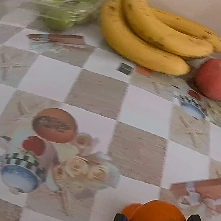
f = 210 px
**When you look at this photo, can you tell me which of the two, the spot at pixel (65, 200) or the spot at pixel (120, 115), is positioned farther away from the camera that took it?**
spot at pixel (120, 115)

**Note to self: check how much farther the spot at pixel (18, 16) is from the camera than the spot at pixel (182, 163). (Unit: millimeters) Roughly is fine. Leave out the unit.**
96

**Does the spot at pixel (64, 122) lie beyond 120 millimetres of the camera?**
yes

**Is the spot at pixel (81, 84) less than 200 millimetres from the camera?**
no

